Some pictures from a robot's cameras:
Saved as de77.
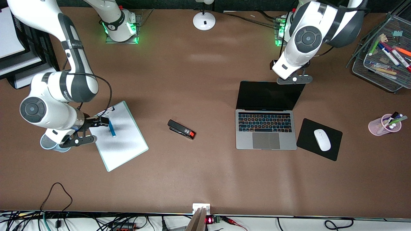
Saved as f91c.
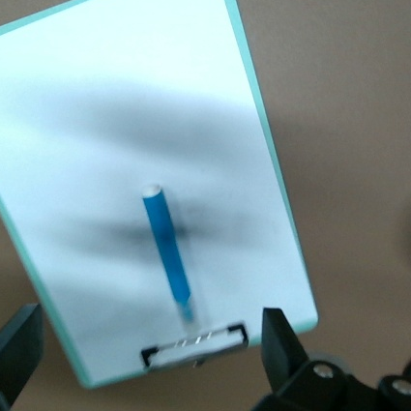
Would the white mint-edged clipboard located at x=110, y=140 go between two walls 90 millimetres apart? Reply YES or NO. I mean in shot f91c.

NO

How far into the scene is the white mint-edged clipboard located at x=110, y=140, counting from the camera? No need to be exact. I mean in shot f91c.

285 millimetres

